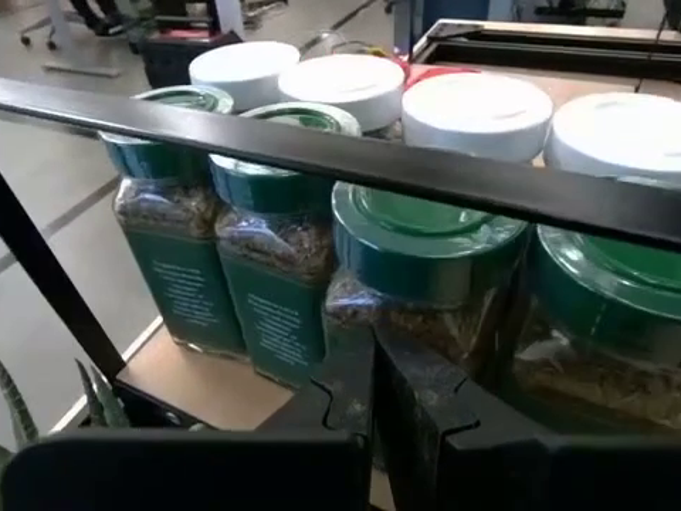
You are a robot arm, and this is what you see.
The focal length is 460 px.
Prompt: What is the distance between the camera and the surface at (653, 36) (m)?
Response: 0.527 meters

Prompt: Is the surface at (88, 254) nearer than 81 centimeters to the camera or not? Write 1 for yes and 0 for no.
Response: 0

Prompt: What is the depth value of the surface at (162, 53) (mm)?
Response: 2513 millimeters

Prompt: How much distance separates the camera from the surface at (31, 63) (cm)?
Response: 308.2 centimeters

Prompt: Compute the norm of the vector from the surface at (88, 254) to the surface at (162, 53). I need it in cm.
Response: 144.1 centimeters

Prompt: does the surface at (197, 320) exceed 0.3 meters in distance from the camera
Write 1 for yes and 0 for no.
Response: 0

